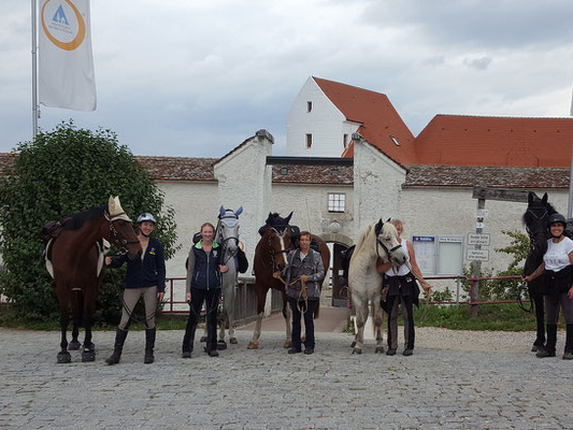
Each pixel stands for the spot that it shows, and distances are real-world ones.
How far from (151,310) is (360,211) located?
24.1ft

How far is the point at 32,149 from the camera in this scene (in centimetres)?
1321

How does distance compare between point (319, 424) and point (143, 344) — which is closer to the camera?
point (319, 424)

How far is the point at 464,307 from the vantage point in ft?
48.7

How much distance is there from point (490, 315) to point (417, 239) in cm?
641

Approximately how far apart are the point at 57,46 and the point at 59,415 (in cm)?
1131

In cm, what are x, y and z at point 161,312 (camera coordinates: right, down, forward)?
(-261, 204, 1490)

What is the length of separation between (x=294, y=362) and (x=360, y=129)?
44556 mm

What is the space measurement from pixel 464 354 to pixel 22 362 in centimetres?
577

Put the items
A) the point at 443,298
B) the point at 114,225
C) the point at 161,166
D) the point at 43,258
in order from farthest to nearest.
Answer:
the point at 161,166
the point at 443,298
the point at 43,258
the point at 114,225

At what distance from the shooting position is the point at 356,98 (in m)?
55.6

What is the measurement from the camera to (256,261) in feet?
33.9

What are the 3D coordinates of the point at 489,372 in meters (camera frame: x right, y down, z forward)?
(2.32, 1.80, 8.01)

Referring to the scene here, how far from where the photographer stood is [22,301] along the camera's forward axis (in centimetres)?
1312

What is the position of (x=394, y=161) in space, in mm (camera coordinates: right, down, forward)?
(2288, -1132, 14973)

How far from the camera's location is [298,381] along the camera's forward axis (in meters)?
7.52

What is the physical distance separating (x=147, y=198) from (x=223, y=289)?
4126mm

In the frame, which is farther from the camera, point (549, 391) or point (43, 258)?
point (43, 258)

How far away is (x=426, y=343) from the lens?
36.9ft

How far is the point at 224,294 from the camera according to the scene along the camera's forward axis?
33.4ft

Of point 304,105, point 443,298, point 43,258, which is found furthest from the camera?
point 304,105

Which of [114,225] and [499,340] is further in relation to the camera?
[499,340]

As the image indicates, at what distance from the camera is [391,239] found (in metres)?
9.14
